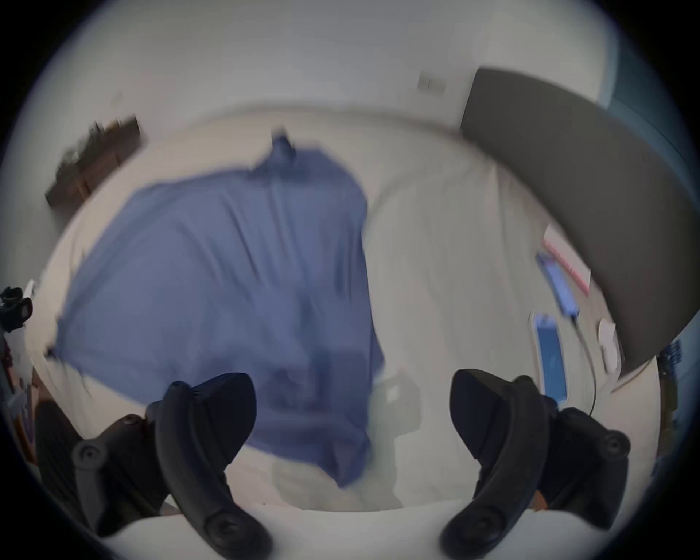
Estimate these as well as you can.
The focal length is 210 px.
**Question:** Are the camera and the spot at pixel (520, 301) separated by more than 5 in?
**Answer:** Yep.

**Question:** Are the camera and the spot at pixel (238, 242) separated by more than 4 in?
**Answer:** Yep.

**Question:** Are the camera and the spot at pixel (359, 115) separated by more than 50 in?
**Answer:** Nope.

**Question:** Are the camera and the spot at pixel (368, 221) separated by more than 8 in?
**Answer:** Yep.

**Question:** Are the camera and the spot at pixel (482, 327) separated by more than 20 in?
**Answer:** Nope.

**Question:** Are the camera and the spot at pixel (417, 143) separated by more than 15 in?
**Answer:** Yep.

